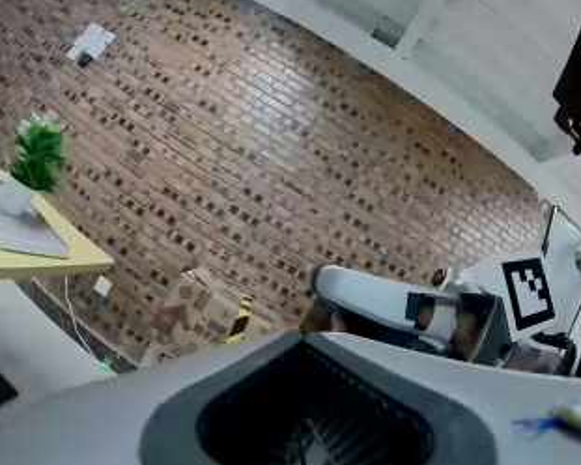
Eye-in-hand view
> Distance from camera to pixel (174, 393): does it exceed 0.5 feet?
No.
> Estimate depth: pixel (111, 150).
Approx. 4.8 feet.
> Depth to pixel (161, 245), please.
Approx. 4.9 feet.
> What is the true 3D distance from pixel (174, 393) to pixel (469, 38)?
Approx. 7.1 feet.
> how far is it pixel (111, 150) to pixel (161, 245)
Approx. 2.1 feet.
